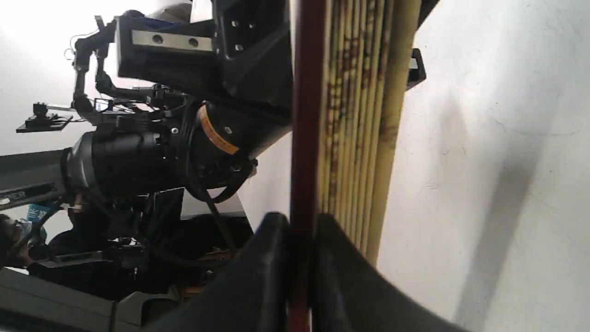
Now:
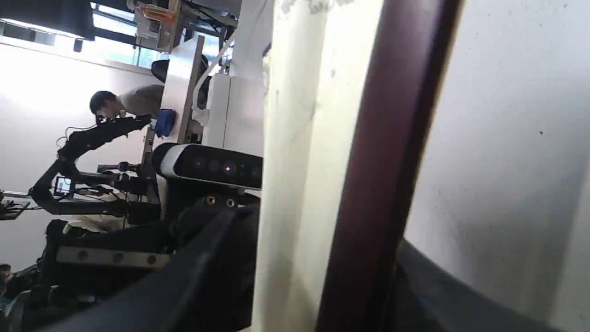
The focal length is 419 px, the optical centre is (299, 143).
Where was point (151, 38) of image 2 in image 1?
out of view
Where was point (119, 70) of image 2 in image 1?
out of view
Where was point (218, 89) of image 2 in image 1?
out of view
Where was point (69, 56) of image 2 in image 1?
out of view
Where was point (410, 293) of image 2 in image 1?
on the gripper
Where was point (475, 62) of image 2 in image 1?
out of view
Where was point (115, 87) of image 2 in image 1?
[142, 6]
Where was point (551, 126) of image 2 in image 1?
out of view
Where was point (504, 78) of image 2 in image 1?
out of view
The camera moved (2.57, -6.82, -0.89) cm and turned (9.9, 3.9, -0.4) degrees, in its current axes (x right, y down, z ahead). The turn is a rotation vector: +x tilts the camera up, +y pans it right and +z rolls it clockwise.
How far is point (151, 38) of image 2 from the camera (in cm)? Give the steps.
In image 1: out of view, so can't triangulate
Estimated depth: about 327.0 cm
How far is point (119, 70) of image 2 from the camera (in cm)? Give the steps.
In image 1: out of view, so can't triangulate
Estimated depth: about 414.7 cm
